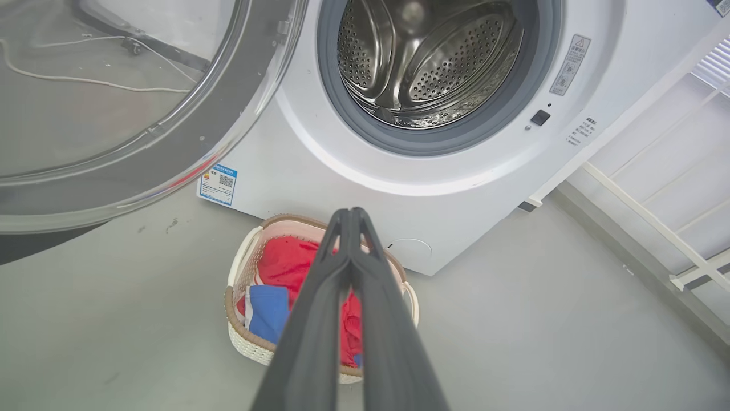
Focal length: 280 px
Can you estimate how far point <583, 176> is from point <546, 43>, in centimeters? 172.8
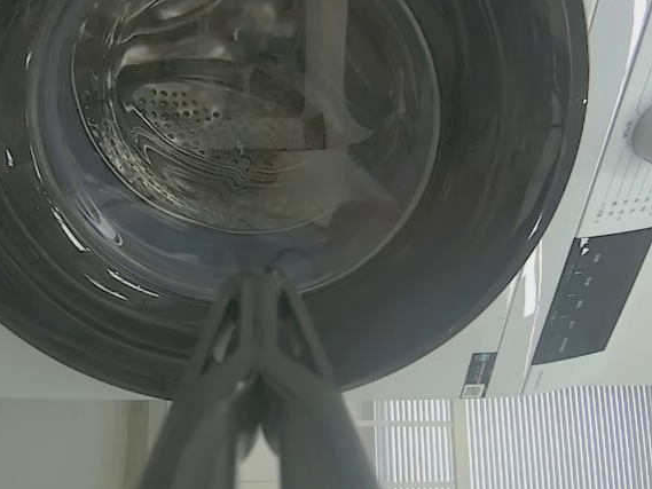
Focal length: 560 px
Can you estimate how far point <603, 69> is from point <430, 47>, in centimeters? 12.8
